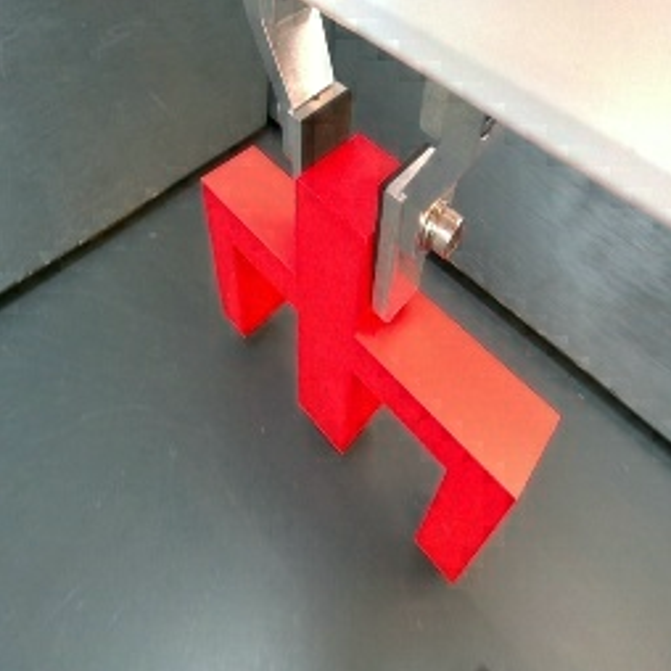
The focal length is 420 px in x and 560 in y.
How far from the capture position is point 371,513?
0.196 m

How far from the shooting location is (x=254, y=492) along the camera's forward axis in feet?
0.647

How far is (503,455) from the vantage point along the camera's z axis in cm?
13.3

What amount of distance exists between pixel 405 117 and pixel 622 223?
14.1cm

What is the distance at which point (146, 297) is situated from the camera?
0.251 meters

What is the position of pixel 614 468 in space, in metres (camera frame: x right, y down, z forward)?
(0.145, 0.052, 0.216)

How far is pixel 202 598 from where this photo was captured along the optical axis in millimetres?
174

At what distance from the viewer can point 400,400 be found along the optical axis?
149mm

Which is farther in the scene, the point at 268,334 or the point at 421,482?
the point at 268,334

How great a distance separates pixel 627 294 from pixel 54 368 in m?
0.316

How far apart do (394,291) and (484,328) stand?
0.138 metres

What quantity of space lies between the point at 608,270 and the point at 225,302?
8.48 inches

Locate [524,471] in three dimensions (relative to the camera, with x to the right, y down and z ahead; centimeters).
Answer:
(6.0, 3.2, 13.1)

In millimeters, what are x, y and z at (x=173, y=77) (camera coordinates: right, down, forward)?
(-116, -138, 291)

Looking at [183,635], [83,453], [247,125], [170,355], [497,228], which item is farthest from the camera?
[247,125]

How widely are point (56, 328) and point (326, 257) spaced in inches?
7.21

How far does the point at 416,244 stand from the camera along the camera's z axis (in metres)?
0.123

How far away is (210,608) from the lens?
172mm

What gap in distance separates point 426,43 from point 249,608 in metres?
0.168

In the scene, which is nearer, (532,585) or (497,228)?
(532,585)

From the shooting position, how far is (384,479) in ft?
0.672

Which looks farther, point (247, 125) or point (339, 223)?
point (247, 125)

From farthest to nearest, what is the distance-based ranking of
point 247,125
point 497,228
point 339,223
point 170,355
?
point 247,125 > point 497,228 > point 170,355 > point 339,223
